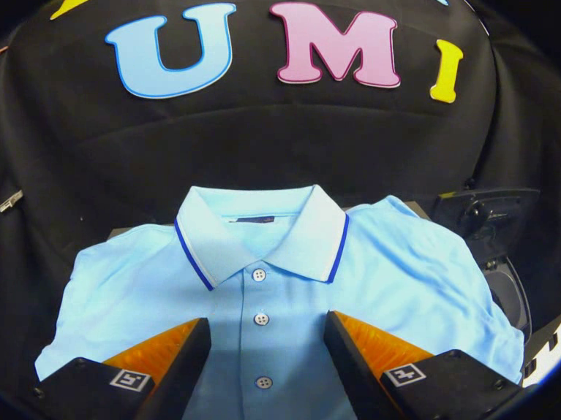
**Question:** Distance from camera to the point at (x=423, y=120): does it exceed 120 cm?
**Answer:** no

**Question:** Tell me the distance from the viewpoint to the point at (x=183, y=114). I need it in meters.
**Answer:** 0.530 m

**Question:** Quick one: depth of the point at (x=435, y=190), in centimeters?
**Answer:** 86.2 cm

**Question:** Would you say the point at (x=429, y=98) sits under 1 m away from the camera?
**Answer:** yes

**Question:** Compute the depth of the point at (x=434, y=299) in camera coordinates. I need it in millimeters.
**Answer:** 145 mm

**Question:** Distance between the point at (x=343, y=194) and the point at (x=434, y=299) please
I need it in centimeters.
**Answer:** 66.8 cm

